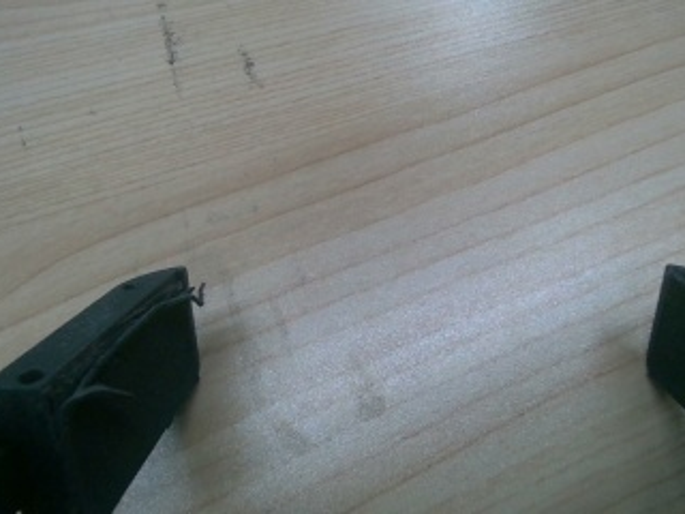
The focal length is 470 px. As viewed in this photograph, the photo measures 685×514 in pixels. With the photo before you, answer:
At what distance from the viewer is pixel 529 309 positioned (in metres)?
0.103

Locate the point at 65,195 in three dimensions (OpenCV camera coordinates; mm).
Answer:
(-71, -16, 124)

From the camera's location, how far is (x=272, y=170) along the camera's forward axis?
0.405 feet

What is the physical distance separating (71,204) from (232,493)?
8.2 centimetres

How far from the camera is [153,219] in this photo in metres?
0.119

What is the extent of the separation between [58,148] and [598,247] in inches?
5.64

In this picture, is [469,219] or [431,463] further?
[469,219]

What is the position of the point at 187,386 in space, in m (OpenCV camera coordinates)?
(-0.030, 0.025, 0.092)

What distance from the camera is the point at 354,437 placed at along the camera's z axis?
94 millimetres

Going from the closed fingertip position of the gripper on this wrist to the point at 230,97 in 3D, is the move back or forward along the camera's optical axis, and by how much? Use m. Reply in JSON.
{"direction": "forward", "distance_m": 0.023}

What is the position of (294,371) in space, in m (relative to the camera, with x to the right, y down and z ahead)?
(-0.010, 0.025, 0.100)

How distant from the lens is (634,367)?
96mm

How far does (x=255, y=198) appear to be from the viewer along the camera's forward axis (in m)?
0.120

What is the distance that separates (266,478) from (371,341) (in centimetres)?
3.4

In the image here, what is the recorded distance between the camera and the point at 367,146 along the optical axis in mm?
125

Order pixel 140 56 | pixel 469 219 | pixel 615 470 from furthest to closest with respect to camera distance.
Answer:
pixel 140 56 > pixel 469 219 > pixel 615 470

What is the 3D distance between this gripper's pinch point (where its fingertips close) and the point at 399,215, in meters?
0.018

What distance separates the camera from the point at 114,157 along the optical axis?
128 millimetres

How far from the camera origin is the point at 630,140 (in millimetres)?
121

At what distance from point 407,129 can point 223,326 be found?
0.231 feet

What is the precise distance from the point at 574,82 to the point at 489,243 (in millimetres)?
61

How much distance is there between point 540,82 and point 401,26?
0.046 meters

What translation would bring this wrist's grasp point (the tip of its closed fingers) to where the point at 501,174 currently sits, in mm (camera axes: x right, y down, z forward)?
(25, -29, 6)

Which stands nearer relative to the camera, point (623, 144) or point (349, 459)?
point (349, 459)

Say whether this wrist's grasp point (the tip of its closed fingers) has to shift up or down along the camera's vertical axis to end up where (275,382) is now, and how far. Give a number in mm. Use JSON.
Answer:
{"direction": "down", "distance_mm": 19}

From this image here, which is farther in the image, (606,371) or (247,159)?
(247,159)

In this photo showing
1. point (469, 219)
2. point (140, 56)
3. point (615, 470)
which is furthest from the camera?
point (140, 56)
